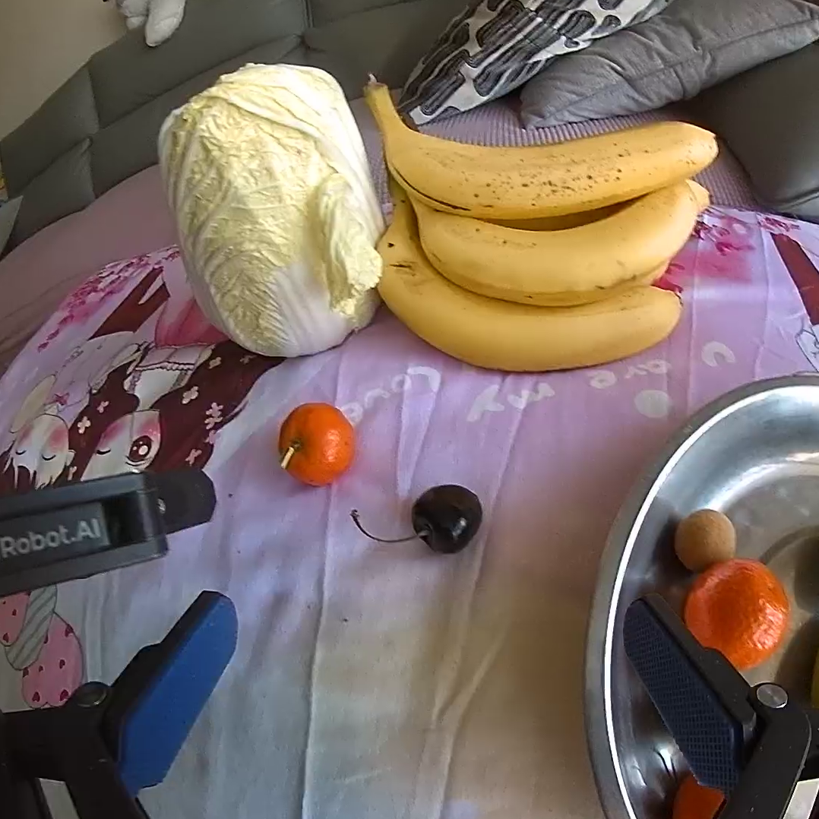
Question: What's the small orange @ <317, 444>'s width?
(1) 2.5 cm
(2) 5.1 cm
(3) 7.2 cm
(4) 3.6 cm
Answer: 4

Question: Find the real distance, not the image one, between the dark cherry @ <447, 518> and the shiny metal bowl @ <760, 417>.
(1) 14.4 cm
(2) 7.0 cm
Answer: 1

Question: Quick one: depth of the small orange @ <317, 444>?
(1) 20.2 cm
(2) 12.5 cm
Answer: 1

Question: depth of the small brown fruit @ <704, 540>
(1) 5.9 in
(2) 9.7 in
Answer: 1

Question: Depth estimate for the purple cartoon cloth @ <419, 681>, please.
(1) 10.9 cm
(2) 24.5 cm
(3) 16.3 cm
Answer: 3

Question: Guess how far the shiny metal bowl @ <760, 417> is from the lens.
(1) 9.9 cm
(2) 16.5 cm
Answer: 2

